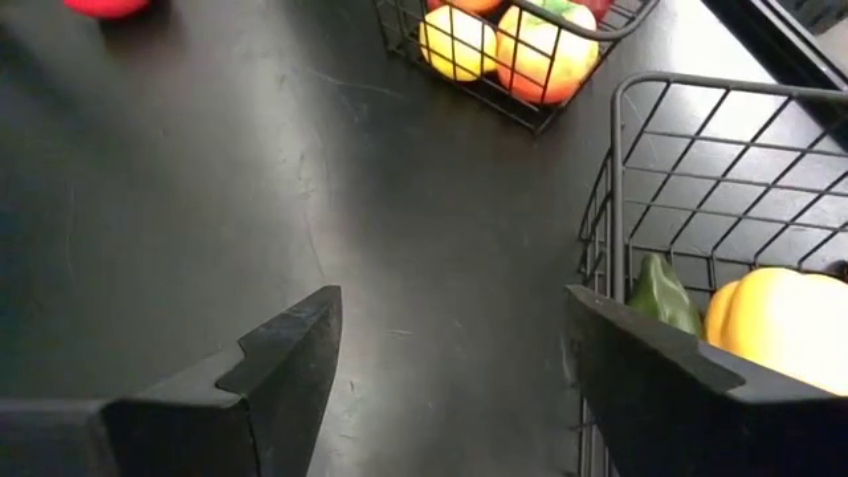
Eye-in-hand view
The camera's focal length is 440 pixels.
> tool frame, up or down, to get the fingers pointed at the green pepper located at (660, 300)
down
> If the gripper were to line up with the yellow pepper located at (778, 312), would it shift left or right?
right
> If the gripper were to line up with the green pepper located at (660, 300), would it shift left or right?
right
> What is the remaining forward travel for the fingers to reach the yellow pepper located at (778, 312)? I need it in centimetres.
9.7
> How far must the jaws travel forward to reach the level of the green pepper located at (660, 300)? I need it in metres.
0.127
